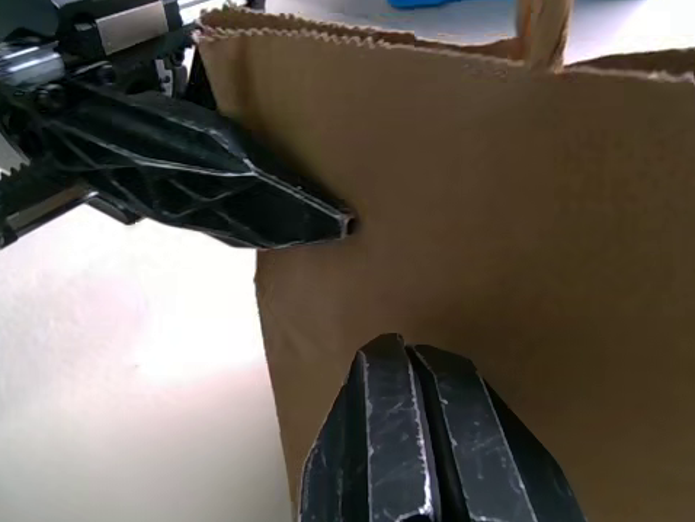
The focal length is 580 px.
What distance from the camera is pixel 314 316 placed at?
121 mm

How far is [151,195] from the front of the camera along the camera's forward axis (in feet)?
0.411

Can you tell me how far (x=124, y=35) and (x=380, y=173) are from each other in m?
0.082

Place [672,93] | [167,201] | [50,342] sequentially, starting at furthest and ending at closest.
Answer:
[50,342] → [167,201] → [672,93]

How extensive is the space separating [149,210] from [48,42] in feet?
0.143

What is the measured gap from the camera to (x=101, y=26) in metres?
0.135

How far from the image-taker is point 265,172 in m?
0.115

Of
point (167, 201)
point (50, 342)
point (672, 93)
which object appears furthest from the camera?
point (50, 342)

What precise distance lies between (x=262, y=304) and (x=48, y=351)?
157 millimetres

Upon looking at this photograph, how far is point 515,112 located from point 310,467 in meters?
0.051

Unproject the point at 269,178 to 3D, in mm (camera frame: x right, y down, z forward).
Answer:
(-15, -16, 115)

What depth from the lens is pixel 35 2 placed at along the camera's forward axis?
12.8cm

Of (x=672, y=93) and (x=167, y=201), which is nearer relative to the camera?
(x=672, y=93)

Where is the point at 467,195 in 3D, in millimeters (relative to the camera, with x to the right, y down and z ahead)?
(18, -10, 84)

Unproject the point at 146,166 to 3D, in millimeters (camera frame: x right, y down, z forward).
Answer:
(-42, -20, 121)

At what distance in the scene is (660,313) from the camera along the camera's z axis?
0.238 ft

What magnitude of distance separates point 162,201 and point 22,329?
0.176 m

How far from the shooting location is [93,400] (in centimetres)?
22.4

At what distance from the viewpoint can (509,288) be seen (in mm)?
84

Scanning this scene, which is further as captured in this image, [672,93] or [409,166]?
[409,166]

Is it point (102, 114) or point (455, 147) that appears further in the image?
point (102, 114)

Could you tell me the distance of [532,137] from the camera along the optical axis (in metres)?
0.073
